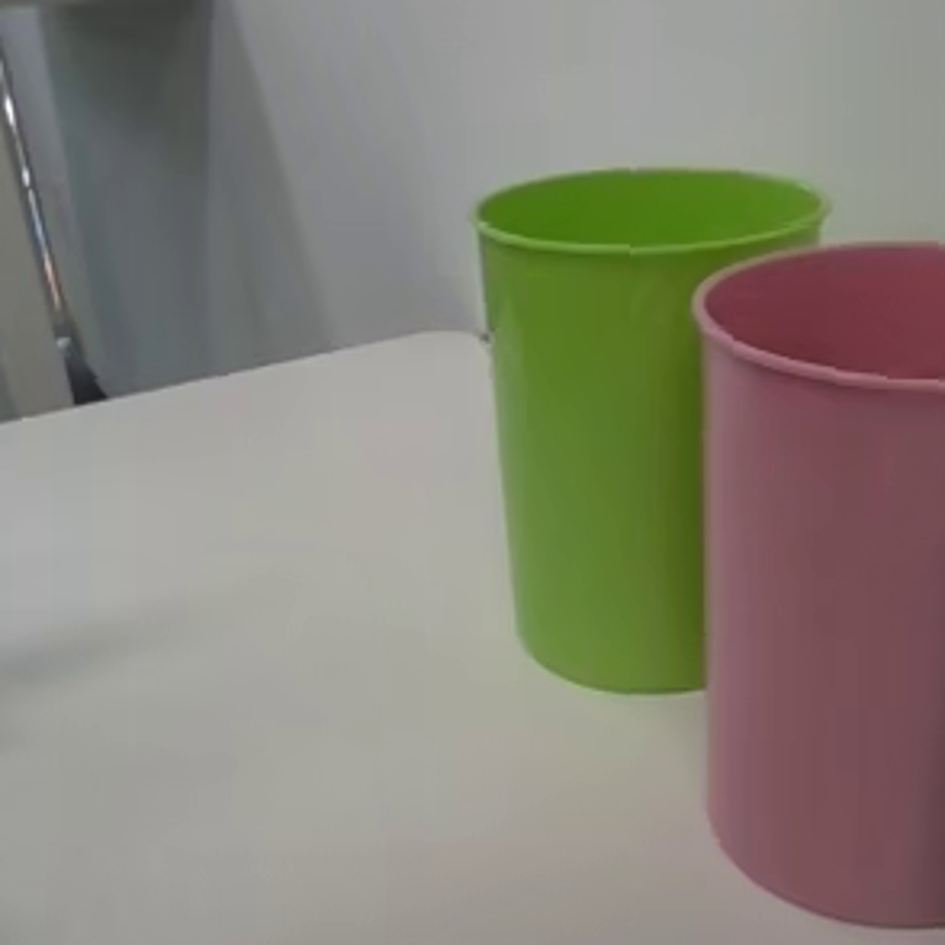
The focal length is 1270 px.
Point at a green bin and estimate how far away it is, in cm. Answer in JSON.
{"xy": [596, 368], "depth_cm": 54.4}
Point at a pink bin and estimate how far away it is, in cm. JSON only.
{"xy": [898, 490], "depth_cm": 38.8}
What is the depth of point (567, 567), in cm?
61.0
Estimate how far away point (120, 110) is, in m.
2.125
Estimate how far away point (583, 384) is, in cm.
55.0
